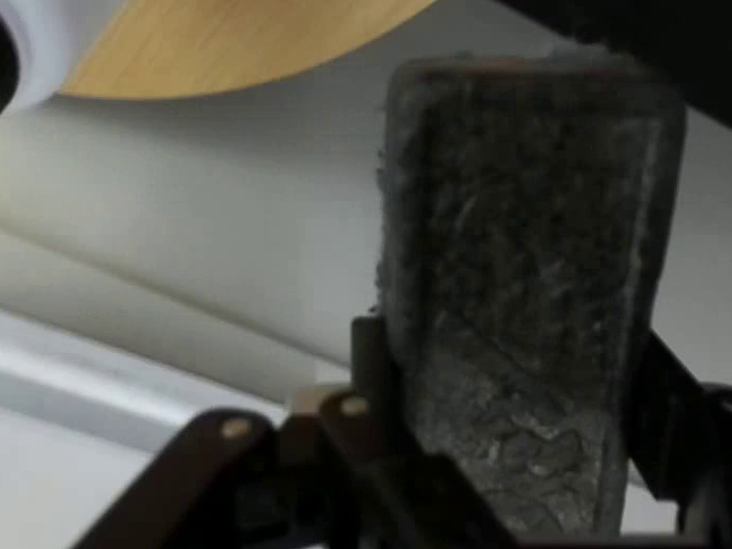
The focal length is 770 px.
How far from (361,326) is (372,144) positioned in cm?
61.6

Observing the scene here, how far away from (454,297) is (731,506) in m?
0.063

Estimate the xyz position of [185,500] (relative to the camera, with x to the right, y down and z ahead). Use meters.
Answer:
(-0.023, 0.029, 0.100)

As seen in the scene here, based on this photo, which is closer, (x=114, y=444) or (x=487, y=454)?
(x=487, y=454)

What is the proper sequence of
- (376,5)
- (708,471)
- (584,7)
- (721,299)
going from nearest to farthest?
(708,471), (376,5), (721,299), (584,7)

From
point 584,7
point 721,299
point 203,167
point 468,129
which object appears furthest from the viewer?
point 584,7

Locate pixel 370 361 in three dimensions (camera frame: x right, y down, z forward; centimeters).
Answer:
(0.1, 1.6, 14.3)

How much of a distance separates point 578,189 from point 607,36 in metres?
1.297

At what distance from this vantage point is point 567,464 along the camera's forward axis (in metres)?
0.153

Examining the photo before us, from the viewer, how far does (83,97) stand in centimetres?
63.4

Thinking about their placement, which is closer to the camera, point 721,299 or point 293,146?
point 293,146

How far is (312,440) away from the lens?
12.4 centimetres

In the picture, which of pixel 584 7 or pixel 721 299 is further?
pixel 584 7

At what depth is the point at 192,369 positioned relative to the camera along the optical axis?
0.517m

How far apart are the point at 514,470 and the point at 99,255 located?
45.9cm

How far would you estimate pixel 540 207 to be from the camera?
0.463 feet

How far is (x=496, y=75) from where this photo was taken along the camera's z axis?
0.137 m

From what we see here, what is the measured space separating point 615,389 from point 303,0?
1.409 ft

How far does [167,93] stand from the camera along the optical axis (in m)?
0.576

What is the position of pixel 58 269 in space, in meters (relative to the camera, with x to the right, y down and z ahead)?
(-0.210, -0.004, 0.525)

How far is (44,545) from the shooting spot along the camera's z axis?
0.399 metres

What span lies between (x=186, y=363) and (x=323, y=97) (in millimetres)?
355

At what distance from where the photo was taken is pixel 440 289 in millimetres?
145
